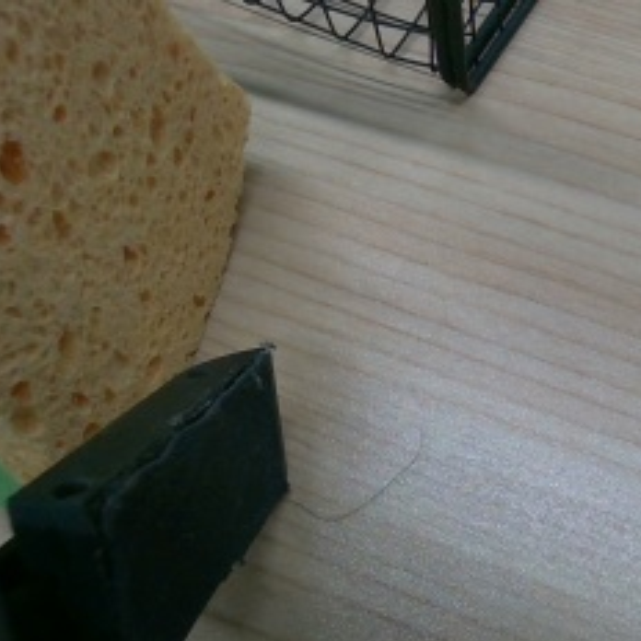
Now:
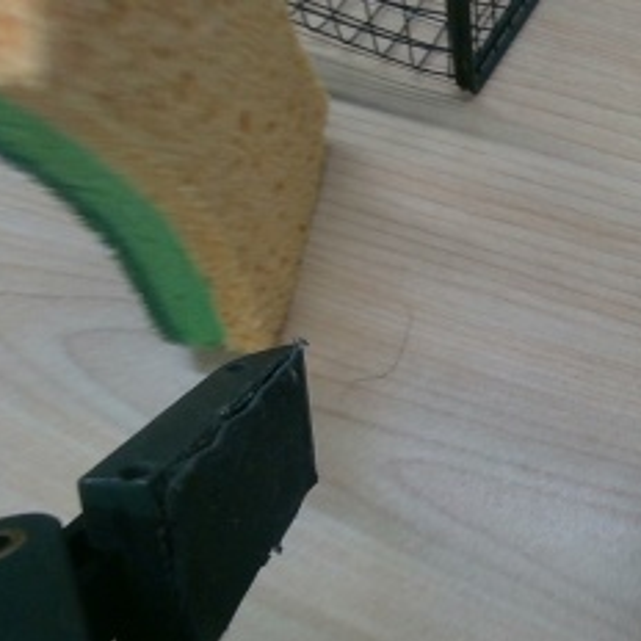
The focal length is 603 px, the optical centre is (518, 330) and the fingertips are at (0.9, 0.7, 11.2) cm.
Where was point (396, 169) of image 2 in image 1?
[350, 206]
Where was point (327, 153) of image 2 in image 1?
[251, 180]
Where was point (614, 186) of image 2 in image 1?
out of view
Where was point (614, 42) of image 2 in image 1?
out of view
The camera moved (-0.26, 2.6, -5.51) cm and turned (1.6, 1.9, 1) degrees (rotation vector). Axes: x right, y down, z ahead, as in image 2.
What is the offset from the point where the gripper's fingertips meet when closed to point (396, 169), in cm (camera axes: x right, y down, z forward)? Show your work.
In image 1: (350, 206)
Lens distortion: small
Without the rotation = (350, 206) rotated by (-1.6, -1.9, -1) degrees = (327, 225)
Parallax in x = 327 - 396 = -69 px
Pixels from centre = 327 - 518 = -191 px
Depth = (focal length * move right - pixels from centre * move ahead) / parallax = (603 * (-0.26) - (-191) * (-5.51)) / (-69) = (-156.78 - 1052.41) / (-69) = -1209.19 / (-69) = 17.5 cm
Right of the camera = (x - centre x) * depth / focal length = (396 - 518) * 17.5 / 603 = -3.5 cm
Down from the camera = (y - centre y) * depth / focal length = (169 - 330) * 17.5 / 603 = -4.7 cm
From the fingertips = (right, down, depth) - fingertips = (-3.5, -4.7, 17.5) - (0.9, 0.7, 11.2) = (-4.4, -5.4, 6.3) cm
Would closing now pinch that exact spot? no
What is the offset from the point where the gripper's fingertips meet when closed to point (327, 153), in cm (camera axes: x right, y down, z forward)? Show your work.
In image 1: (251, 180)
Lens distortion: small
Without the rotation = (251, 180) rotated by (-1.6, -1.9, -1) degrees = (226, 200)
Parallax in x = 226 - 327 = -101 px
Pixels from centre = 226 - 518 = -292 px
Depth = (focal length * move right - pixels from centre * move ahead) / parallax = (603 * (-0.26) - (-292) * (-5.51)) / (-101) = (-156.78 - 1608.92) / (-101) = -1765.7 / (-101) = 17.5 cm
Right of the camera = (x - centre x) * depth / focal length = (327 - 518) * 17.5 / 603 = -5.5 cm
Down from the camera = (y - centre y) * depth / focal length = (153 - 330) * 17.5 / 603 = -5.1 cm
From the fingertips = (right, down, depth) - fingertips = (-5.5, -5.1, 17.5) - (0.9, 0.7, 11.2) = (-6.4, -5.8, 6.3) cm
Would closing now pinch that exact spot? no
